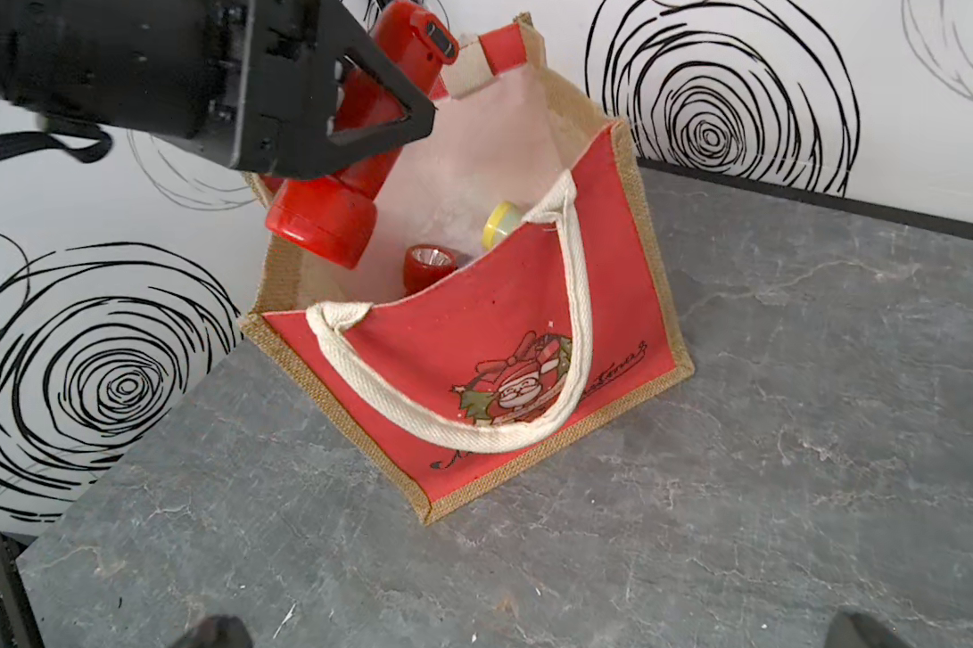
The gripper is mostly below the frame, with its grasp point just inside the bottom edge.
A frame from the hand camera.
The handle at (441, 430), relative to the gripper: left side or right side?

left

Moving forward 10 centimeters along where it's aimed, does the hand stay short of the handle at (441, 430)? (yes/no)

Yes

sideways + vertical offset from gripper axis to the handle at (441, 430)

6.0 centimeters left, 13.1 centimeters down

